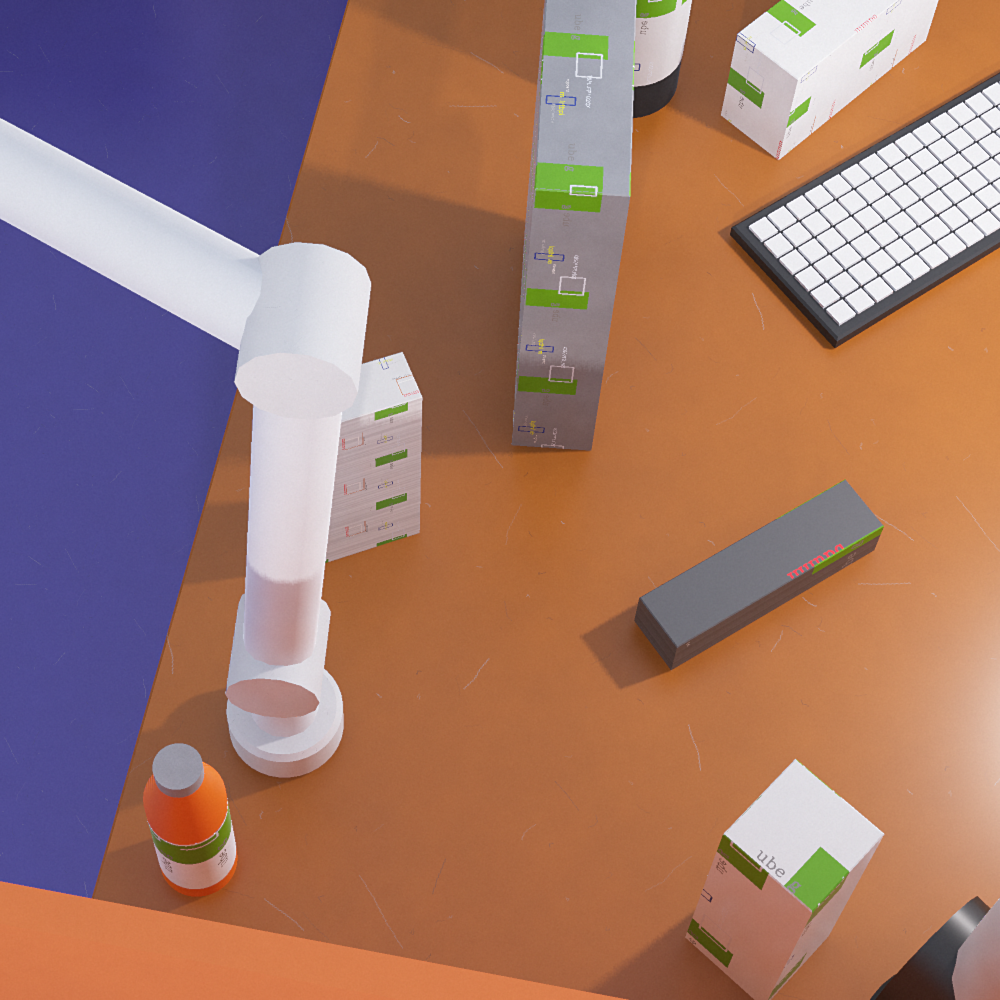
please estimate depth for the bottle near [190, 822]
133 centimetres
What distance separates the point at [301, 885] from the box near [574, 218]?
47 centimetres
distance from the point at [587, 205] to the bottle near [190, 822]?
45 centimetres
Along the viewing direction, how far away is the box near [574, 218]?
137 centimetres
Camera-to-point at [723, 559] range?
153 centimetres
